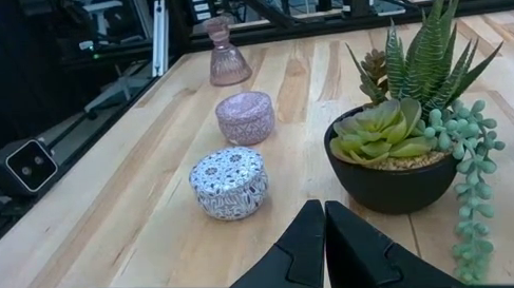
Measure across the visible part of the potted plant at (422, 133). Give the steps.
Actual span ≈ 11.7 cm
Edge pixels: (332, 124), (504, 143)
Span in the image = √((504 − 332)² + (143 − 124)²) = 173 px
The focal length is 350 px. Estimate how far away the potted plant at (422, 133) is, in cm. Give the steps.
Depth = focal length × actual span ÷ span in the image = 350 × 11.7 ÷ 173 = 23.7 cm
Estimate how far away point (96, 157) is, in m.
0.409
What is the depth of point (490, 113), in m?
0.356
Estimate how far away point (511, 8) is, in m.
0.608
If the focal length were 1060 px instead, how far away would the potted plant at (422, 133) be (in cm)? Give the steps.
Depth = focal length × actual span ÷ span in the image = 1060 × 11.7 ÷ 173 = 71.7 cm
